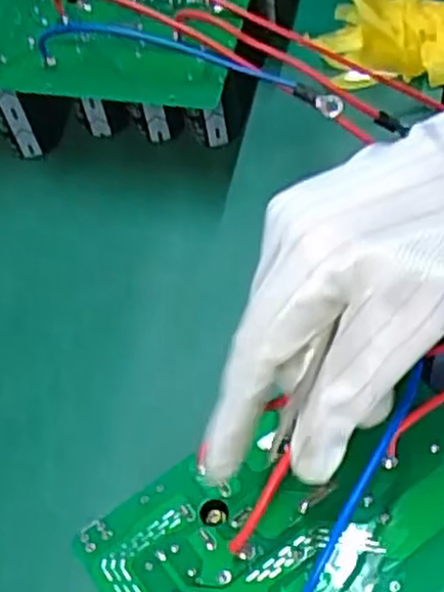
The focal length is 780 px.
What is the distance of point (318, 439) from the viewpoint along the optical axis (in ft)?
0.884

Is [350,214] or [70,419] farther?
[70,419]

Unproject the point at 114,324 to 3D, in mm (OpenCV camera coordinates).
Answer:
(-59, 17, 441)

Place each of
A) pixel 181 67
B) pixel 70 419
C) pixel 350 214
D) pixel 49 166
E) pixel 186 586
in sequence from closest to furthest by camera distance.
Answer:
pixel 350 214 < pixel 186 586 < pixel 70 419 < pixel 181 67 < pixel 49 166

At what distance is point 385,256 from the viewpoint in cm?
24.9

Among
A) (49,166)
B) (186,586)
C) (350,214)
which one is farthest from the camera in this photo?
(49,166)

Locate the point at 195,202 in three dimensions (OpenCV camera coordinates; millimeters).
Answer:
(-15, -55, 490)

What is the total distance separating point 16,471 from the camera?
394mm

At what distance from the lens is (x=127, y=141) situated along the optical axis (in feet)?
1.692

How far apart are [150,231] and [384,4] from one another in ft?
0.672

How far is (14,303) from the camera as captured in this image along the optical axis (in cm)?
45.4

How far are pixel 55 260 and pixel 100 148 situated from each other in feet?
0.285

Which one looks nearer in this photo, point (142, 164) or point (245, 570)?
point (245, 570)

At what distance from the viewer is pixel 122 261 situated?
0.468m

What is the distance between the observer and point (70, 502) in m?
0.381

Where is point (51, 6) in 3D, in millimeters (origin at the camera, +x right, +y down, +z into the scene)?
(-99, -168, 504)

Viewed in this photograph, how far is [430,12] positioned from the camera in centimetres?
54.7

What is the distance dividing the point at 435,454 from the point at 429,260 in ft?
0.322

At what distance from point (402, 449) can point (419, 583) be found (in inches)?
2.23

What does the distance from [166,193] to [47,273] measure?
87 mm

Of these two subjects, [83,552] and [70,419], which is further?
[70,419]

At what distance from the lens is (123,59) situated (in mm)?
472

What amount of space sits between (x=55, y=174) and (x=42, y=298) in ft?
0.304
